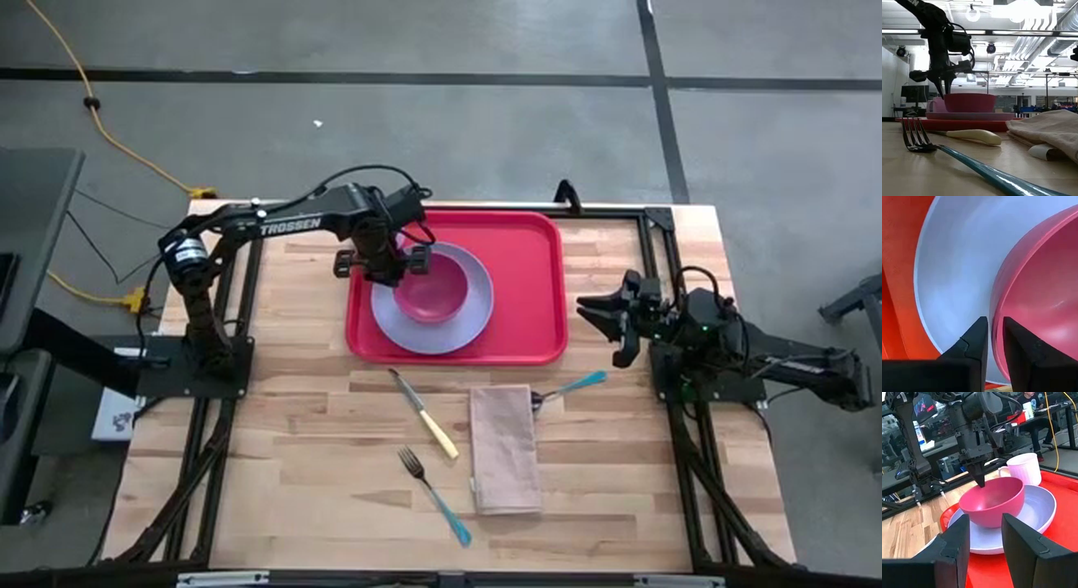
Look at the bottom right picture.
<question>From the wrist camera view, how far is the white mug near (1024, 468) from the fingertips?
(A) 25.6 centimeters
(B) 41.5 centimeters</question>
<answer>(B) 41.5 centimeters</answer>
